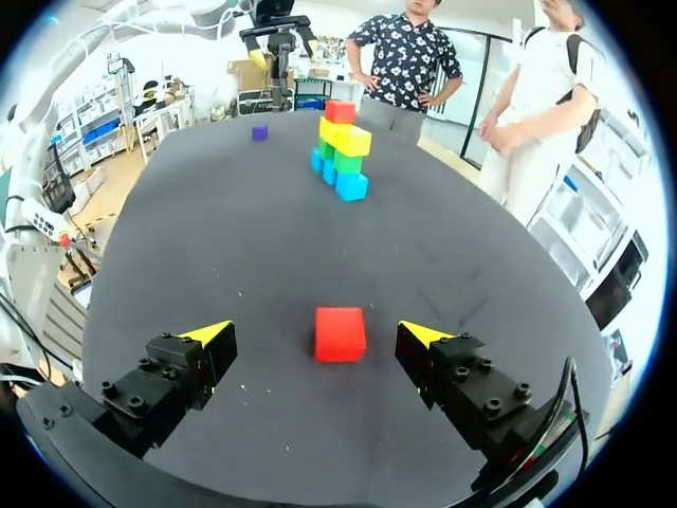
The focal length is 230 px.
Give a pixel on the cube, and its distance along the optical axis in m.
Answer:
[339, 333], 0.127 m

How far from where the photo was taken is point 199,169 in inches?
13.21

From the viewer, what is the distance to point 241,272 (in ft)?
0.628

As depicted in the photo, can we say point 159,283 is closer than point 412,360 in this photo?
No

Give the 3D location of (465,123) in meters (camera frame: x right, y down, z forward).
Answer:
(2.510, -2.195, 2.934)

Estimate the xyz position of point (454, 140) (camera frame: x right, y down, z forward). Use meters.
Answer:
(2.271, -1.868, 3.113)

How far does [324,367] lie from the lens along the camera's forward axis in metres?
0.138

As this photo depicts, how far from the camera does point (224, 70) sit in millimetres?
2549

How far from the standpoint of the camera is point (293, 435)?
0.101 metres

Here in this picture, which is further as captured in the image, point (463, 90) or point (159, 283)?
point (463, 90)

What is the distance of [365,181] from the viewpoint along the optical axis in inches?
10.97

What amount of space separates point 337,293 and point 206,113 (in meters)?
4.136

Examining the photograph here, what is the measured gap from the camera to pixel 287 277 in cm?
19.2

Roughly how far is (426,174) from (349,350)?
378mm

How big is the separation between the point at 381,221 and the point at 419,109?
3.175ft

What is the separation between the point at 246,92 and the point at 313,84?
1.335 metres

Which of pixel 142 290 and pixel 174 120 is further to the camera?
pixel 174 120

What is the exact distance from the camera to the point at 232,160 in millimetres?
364
